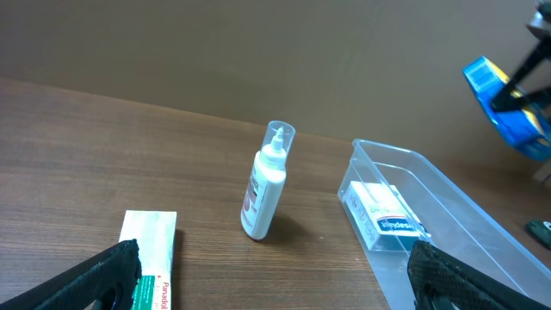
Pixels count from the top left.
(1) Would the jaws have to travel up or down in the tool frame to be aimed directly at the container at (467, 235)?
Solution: down
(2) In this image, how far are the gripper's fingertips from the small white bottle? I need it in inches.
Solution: 7.6
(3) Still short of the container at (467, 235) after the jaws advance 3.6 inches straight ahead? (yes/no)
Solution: Yes.
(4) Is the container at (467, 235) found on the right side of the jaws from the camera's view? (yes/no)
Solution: Yes.
